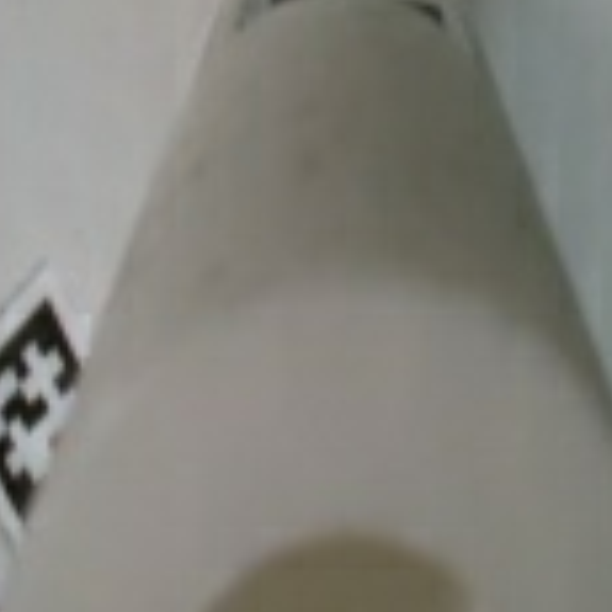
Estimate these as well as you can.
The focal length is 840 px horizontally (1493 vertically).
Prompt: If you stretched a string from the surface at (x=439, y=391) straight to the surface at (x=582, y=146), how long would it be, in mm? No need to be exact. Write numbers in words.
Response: One hundred one millimetres

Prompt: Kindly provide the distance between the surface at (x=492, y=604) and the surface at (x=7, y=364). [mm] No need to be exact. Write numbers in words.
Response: One hundred nineteen millimetres

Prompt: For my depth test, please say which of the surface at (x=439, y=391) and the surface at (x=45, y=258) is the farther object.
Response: The surface at (x=45, y=258)

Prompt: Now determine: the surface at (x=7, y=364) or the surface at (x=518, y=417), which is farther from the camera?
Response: The surface at (x=7, y=364)

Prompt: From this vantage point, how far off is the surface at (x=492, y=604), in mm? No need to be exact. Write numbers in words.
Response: Forty-eight millimetres

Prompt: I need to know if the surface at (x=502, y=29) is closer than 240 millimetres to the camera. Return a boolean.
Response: True

